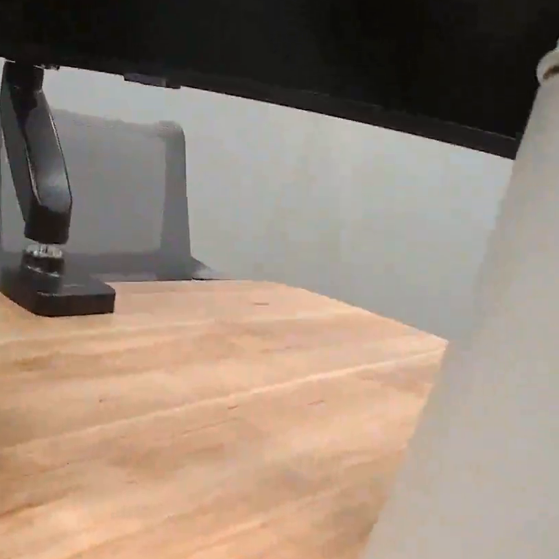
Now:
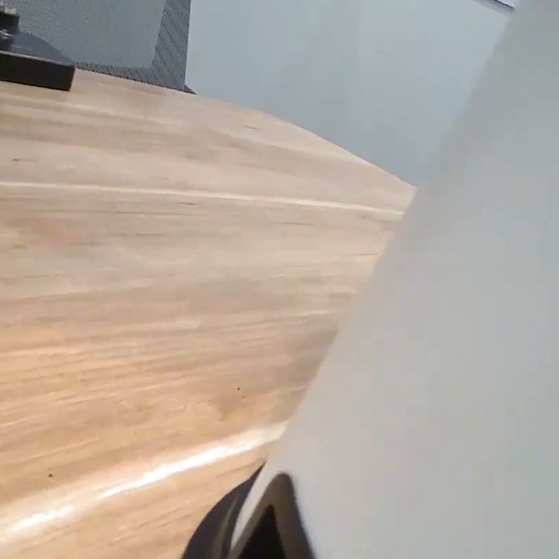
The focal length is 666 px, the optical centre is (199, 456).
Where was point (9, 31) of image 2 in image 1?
[58, 271]
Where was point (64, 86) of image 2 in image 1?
[109, 308]
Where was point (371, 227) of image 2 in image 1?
[375, 385]
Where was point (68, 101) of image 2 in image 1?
[116, 324]
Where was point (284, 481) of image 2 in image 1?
out of view
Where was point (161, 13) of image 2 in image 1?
[163, 201]
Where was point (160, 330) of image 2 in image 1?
[236, 532]
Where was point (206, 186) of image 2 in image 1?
[239, 384]
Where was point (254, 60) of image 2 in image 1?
[244, 206]
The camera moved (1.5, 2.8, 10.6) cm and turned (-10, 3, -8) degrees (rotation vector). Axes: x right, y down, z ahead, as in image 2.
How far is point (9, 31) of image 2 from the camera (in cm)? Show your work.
Match in image 1: (58, 271)
Lens distortion: too large to triangulate
Depth by eye ≈ 52.7 cm
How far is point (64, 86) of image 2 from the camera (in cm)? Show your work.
Match in image 1: (109, 308)
Lens distortion: too large to triangulate
Depth by eye ≈ 53.6 cm
